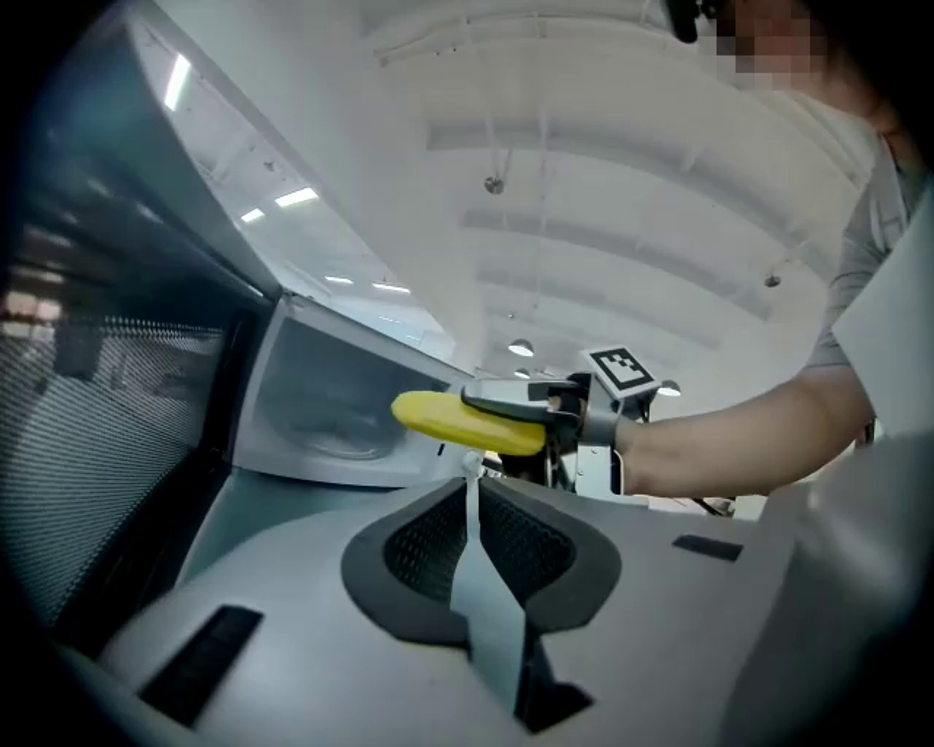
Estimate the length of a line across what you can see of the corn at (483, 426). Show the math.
Real size: about 15.2 cm
Opposite edges: (392, 402), (543, 443)
Size in pixels = sqrt((543 - 392)^2 + (443 - 402)^2) = 156 px
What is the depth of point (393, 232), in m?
2.206
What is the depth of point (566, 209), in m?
2.485
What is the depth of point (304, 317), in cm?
22.9
